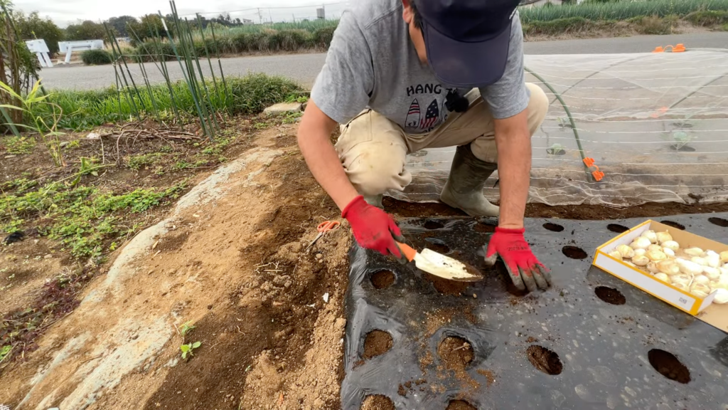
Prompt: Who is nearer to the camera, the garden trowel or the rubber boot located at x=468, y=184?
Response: I'd say the garden trowel.

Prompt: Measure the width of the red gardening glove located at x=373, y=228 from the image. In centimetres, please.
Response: Roughly 9.0 cm.

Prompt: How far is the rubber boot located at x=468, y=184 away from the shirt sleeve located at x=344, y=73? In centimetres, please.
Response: About 54.2 cm apart.

